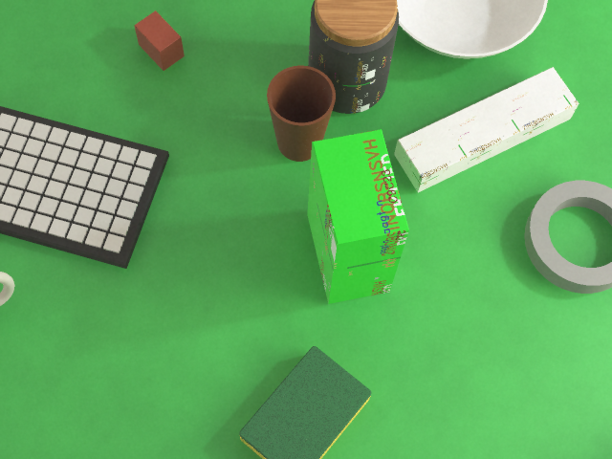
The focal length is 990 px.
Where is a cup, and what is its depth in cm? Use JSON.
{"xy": [300, 104], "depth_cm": 101.6}
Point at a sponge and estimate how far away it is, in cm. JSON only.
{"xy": [306, 410], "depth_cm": 90.8}
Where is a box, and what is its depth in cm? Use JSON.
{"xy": [355, 215], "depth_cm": 83.4}
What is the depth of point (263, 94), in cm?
106.2
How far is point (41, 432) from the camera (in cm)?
92.0
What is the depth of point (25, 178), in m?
0.999
